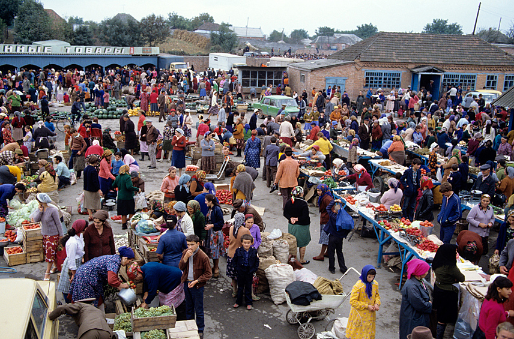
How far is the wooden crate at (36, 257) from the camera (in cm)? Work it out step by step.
Endpoints: (26, 258), (43, 256)
Real size ≈ 35.4 cm
Apparent size = √((43 − 26)² + (258 − 256)²) = 17 px
Focal length ≈ 430 px
Depth = focal length × real size ÷ apparent size = 430 × 35.4 ÷ 17 = 895.4 cm
